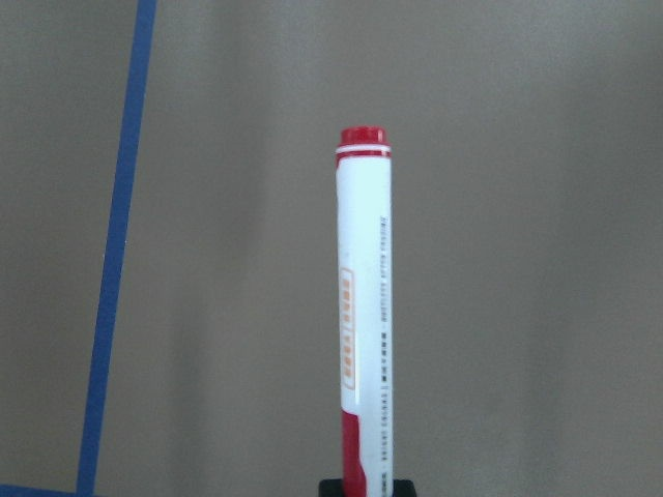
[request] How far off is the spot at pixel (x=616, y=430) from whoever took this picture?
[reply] 28.1 centimetres
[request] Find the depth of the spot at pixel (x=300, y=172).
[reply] 26.7 centimetres
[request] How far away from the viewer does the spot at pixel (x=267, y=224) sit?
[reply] 26.8 centimetres
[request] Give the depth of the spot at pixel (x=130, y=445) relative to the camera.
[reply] 27.1 centimetres
